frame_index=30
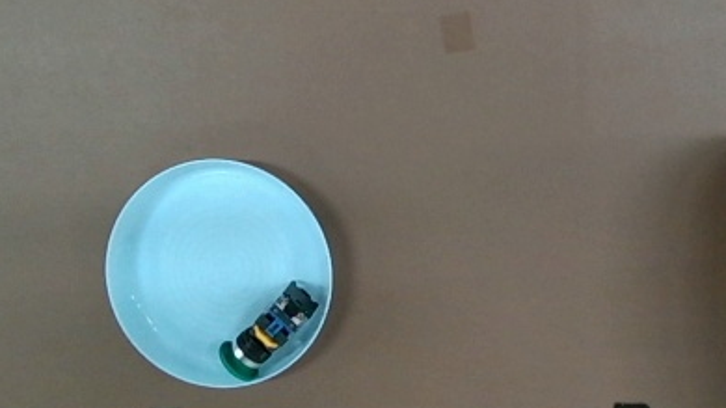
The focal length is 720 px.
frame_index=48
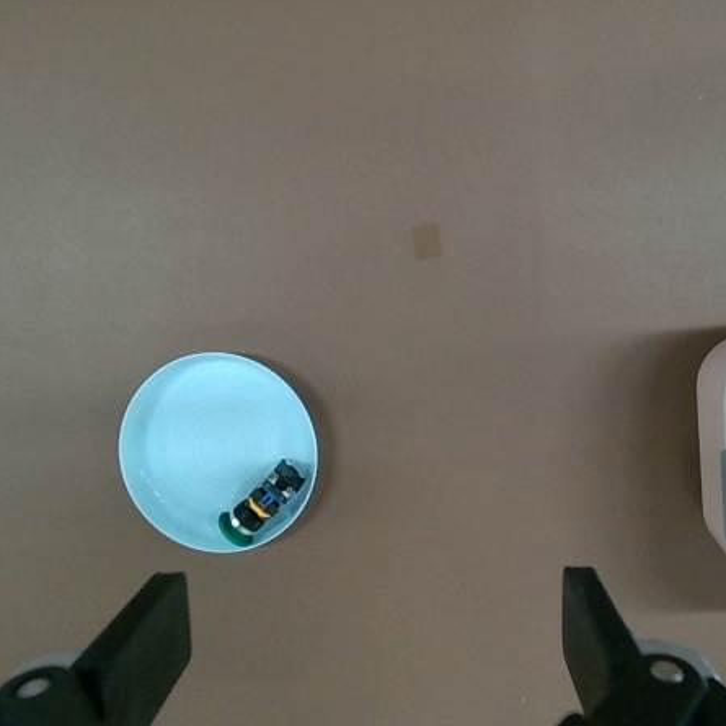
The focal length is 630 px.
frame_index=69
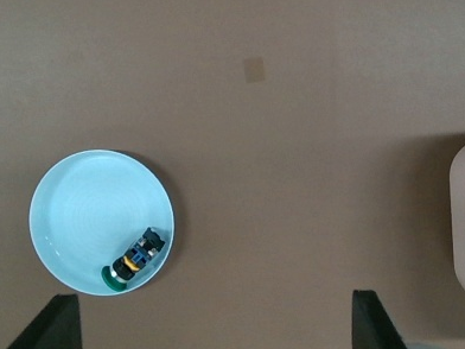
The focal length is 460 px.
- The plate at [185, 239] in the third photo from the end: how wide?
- 183 mm, roughly.
